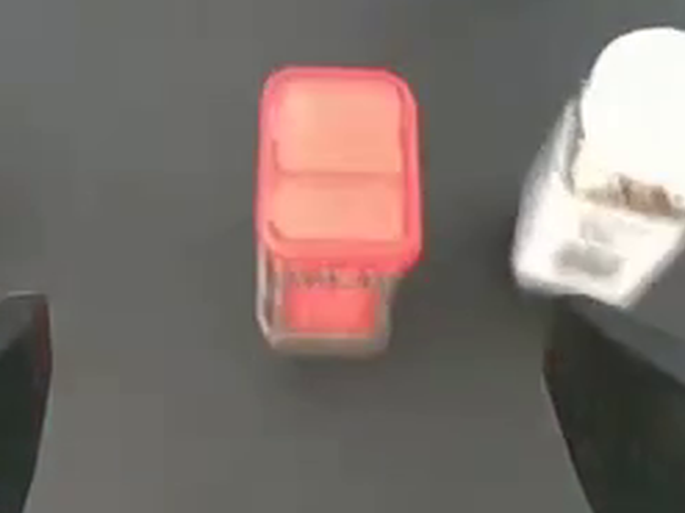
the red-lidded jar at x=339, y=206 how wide The red-lidded jar at x=339, y=206 is approximately 48 mm in width.
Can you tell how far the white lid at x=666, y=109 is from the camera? The white lid at x=666, y=109 appears at a camera distance of 254 mm.
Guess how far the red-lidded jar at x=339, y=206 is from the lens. Measured from the camera, the red-lidded jar at x=339, y=206 is 265 mm away.
